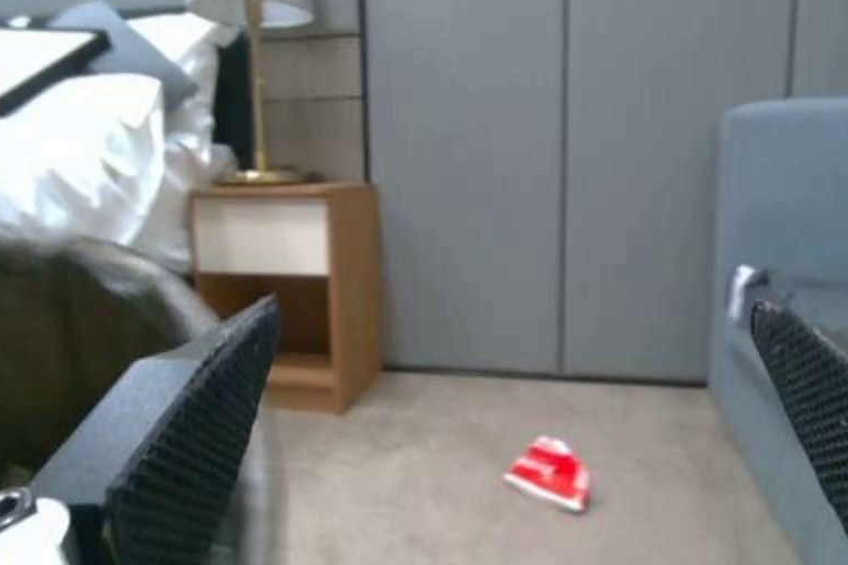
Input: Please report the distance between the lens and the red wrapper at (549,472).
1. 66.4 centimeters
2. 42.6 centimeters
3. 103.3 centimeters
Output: 3. 103.3 centimeters
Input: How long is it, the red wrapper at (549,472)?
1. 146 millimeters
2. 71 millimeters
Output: 1. 146 millimeters
